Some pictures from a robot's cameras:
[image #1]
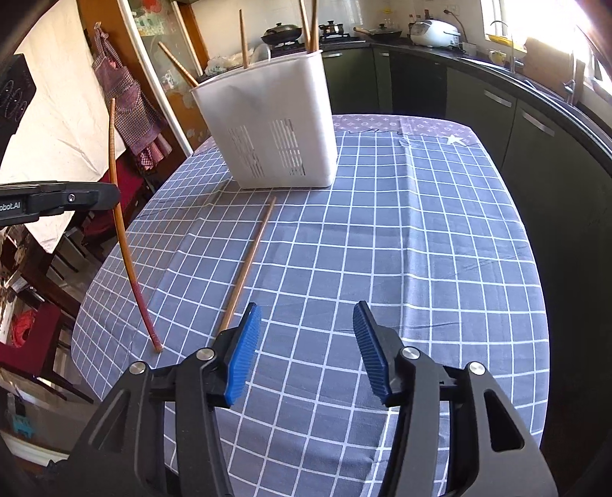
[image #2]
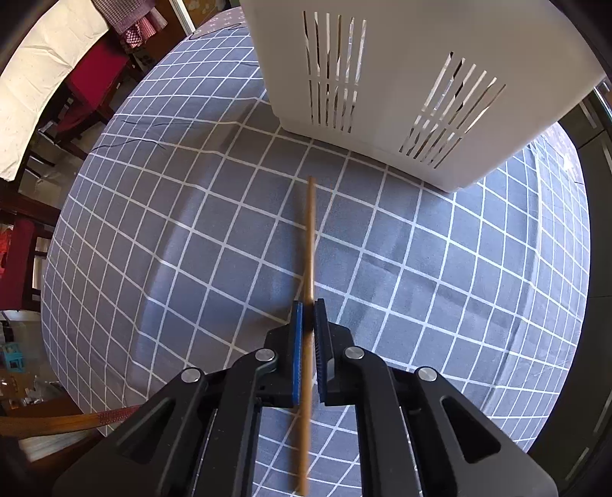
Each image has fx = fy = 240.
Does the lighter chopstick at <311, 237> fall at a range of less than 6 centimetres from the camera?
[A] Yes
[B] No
[B]
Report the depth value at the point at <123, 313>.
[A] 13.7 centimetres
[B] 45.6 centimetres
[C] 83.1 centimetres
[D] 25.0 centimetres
[A]
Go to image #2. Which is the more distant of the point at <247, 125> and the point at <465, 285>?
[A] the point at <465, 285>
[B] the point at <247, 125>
[B]
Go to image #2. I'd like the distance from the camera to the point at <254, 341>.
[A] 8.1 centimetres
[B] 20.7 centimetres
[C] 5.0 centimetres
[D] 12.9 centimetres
[D]
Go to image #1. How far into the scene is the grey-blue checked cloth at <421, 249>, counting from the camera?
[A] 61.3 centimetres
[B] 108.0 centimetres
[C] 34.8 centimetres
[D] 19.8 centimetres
[D]
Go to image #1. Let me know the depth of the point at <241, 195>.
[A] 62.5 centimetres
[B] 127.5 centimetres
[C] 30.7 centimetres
[C]
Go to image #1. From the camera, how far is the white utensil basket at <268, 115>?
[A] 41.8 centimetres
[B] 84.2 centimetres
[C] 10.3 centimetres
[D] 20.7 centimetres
[D]
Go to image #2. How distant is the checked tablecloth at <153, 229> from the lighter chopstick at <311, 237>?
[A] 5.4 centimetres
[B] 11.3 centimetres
[B]
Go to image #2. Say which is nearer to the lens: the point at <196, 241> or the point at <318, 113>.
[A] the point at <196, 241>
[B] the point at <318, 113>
[B]
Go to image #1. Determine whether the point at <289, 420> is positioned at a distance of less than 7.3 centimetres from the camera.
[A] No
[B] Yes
[A]
